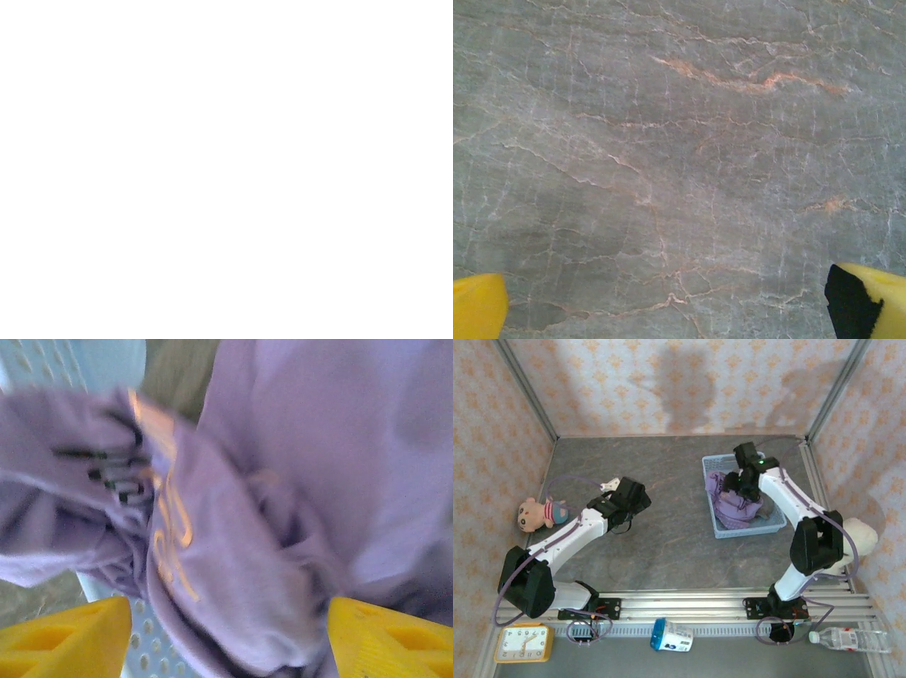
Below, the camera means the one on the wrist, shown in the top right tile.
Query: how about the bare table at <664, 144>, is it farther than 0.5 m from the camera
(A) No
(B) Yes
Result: A
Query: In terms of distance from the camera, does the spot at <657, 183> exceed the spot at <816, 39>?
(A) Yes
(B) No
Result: B
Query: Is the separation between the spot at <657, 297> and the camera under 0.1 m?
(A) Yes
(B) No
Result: B
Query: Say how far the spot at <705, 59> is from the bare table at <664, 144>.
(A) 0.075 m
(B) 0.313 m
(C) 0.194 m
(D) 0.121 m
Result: A
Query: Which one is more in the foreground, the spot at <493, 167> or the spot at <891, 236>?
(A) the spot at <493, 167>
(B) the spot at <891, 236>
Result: A
